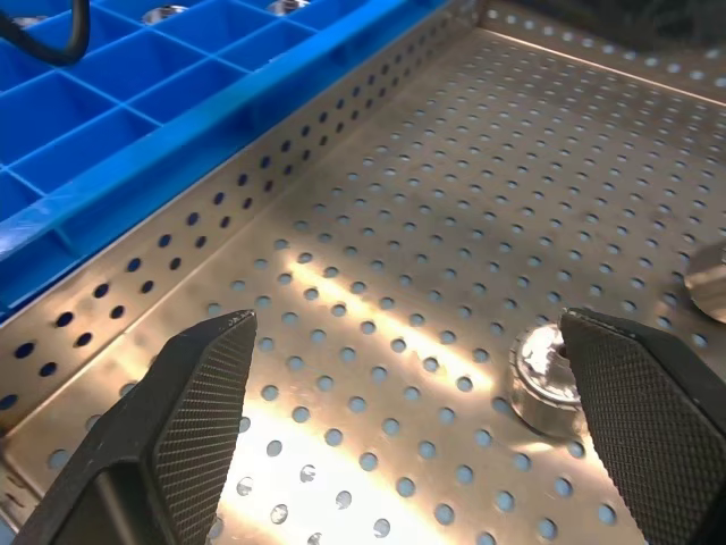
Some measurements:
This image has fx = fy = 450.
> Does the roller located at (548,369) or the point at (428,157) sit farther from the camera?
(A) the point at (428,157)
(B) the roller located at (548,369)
A
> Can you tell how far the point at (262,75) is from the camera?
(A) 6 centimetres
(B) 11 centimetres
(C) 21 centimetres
C
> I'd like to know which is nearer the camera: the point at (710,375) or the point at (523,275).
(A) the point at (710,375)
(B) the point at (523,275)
A
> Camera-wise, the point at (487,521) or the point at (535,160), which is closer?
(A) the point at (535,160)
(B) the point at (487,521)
B
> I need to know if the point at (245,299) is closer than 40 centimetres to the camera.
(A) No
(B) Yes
B
